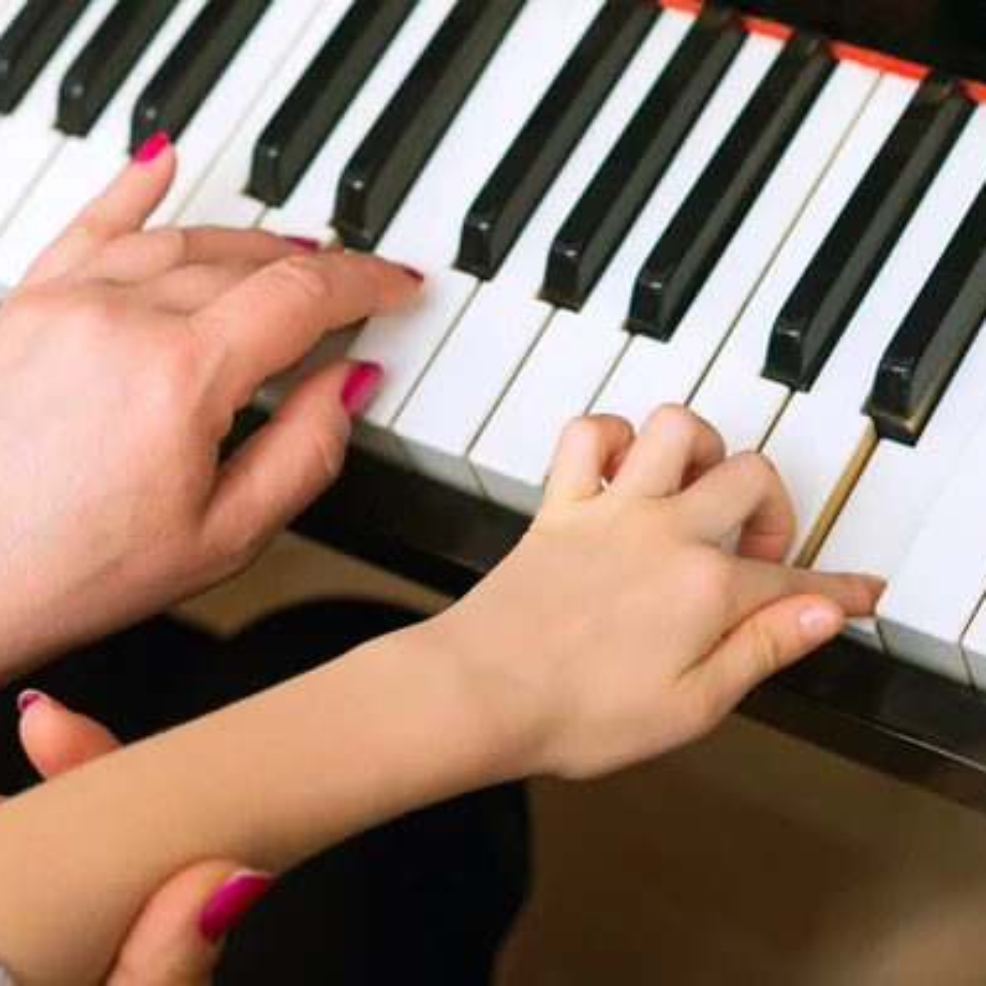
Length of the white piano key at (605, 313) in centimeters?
13.9 centimeters
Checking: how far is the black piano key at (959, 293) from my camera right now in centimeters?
69.9 centimeters
